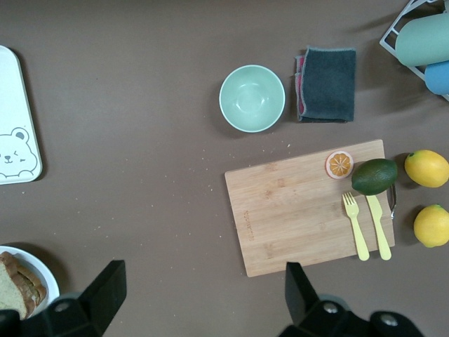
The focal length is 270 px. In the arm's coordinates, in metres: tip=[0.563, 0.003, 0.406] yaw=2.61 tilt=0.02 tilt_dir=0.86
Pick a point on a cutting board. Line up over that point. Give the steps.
Cutting board: pixel (290, 217)
Going straight down, the gripper lands at: (219, 172)
Error right in the image ≈ 0.148 m
Error up in the image ≈ -0.095 m
Image right, in the arm's axes = (cos(yaw), sin(yaw)) = (cos(2.61), sin(2.61)) = (-0.862, 0.507)
Image up, in the arm's axes = (-sin(yaw), cos(yaw)) = (-0.507, -0.862)
Move = error right · image right + error up · image up = 0.148 · (-0.862, 0.507) + (-0.095) · (-0.507, -0.862) = (-0.079, 0.157) m
Target = tip + move = (0.563, 0.003) + (-0.079, 0.157) = (0.484, 0.160) m
Length of the move = √((-0.079)² + 0.157²) = 0.176 m
Lined up already (within 0.02 m)? 0.176 ≥ 0.02, so no
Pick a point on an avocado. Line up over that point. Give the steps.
Avocado: pixel (376, 175)
Going straight down, the gripper lands at: (219, 172)
Error right in the image ≈ 0.289 m
Error up in the image ≈ 0.002 m
Image right, in the arm's axes = (cos(yaw), sin(yaw)) = (cos(2.61), sin(2.61)) = (-0.862, 0.507)
Image up, in the arm's axes = (-sin(yaw), cos(yaw)) = (-0.507, -0.862)
Move = error right · image right + error up · image up = 0.289 · (-0.862, 0.507) + 0.002 · (-0.507, -0.862) = (-0.250, 0.145) m
Target = tip + move = (0.563, 0.003) + (-0.250, 0.145) = (0.313, 0.148) m
Length of the move = √((-0.250)² + 0.145²) = 0.289 m
Lined up already (within 0.02 m)? 0.289 ≥ 0.02, so no
